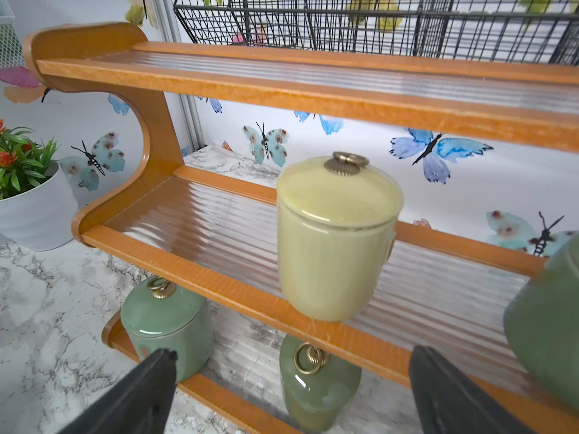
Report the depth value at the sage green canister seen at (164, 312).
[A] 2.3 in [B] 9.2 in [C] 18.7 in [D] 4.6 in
B
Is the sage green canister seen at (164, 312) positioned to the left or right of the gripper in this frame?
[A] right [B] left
B
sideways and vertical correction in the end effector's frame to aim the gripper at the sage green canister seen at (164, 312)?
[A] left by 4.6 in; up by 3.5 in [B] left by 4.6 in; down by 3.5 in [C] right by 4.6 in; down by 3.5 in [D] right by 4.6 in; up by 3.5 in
B
